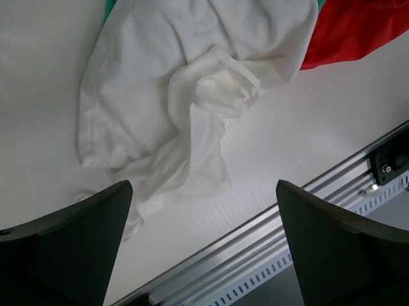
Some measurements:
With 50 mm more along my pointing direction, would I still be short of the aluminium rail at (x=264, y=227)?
Yes.

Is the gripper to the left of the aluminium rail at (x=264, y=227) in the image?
Yes.

